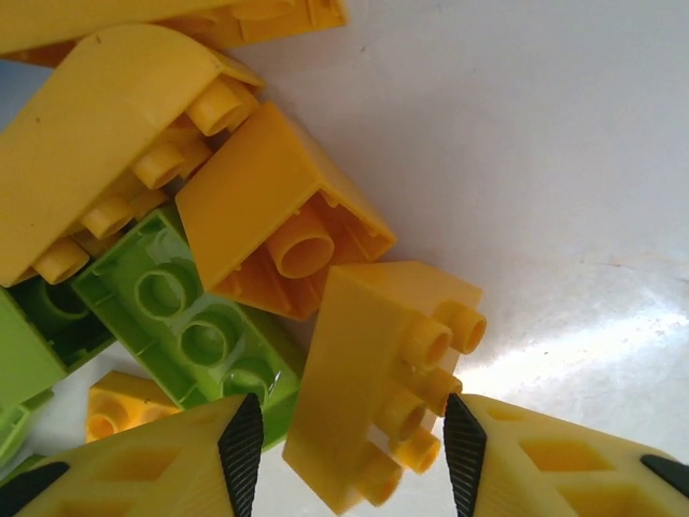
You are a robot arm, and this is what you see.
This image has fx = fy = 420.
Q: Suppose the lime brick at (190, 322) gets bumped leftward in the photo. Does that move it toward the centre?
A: no
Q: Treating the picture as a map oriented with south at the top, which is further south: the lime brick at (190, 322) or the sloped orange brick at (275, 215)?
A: the sloped orange brick
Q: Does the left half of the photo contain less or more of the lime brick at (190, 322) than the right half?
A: more
